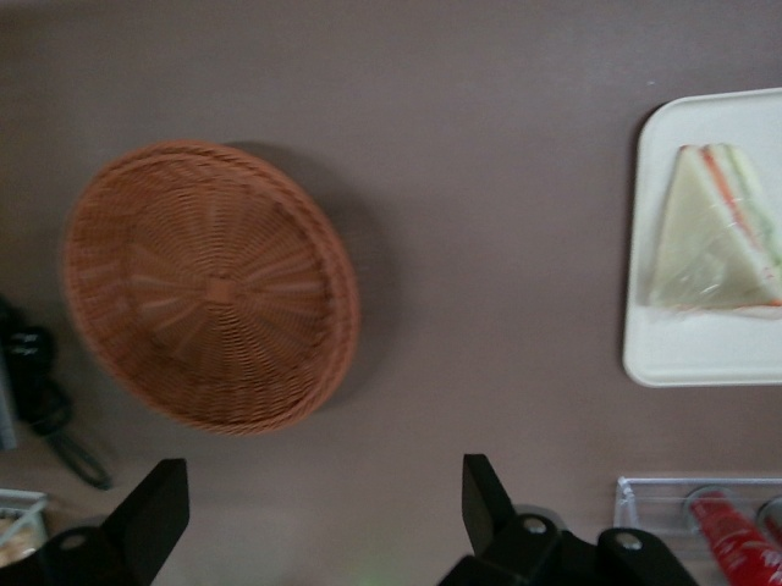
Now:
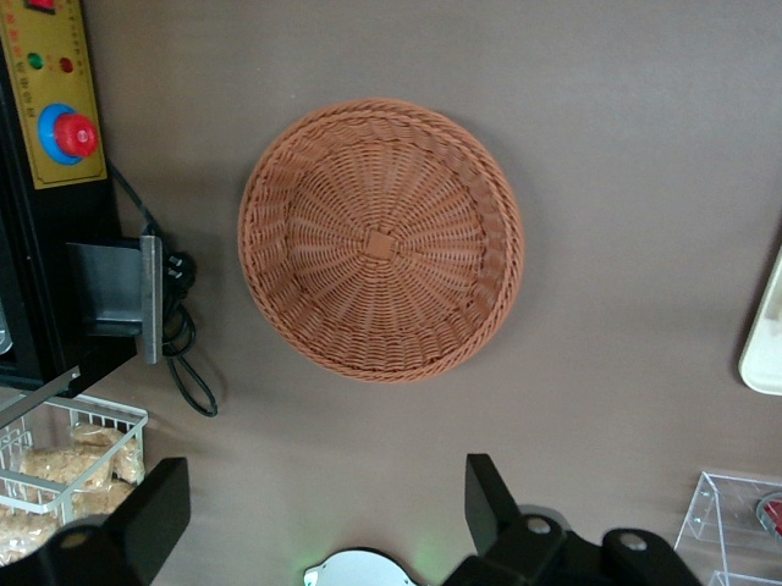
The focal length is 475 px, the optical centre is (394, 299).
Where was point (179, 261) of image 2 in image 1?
[29, 337]
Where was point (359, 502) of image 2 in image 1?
[278, 557]
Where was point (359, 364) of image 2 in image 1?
[227, 417]
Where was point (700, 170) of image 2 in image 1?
[530, 160]
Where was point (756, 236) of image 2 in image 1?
[606, 220]
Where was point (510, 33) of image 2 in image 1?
[299, 50]
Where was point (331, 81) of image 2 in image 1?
[136, 128]
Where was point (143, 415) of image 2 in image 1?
[38, 499]
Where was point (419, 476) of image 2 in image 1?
[330, 522]
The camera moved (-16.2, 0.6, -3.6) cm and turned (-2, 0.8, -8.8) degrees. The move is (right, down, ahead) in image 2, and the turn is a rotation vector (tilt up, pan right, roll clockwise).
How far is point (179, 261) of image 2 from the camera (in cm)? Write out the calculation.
In image 1: (29, 337)
Lens distortion: small
Without the rotation = (29, 337) rotated by (2, -0.8, 8.8) degrees = (18, 263)
Parallax in x = 18 - 179 = -161 px
Pixels from centre = 18 - 394 = -376 px
Depth = (focal length * move right - pixels from centre * move ahead) / parallax = (475 * (-16.2) - (-376) * (-3.6)) / (-161) = (-7695 - 1353.6) / (-161) = -9048.6 / (-161) = 56.2 cm
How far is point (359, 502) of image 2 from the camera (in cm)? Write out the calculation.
In image 1: (278, 557)
Lens distortion: small
Without the rotation = (278, 557) rotated by (2, -0.8, 8.8) degrees = (237, 516)
Parallax in x = 237 - 359 = -122 px
Pixels from centre = 237 - 394 = -157 px
Depth = (focal length * move right - pixels from centre * move ahead) / parallax = (475 * (-16.2) - (-157) * (-3.6)) / (-122) = (-7695 - 565.2) / (-122) = -8260.2 / (-122) = 67.7 cm
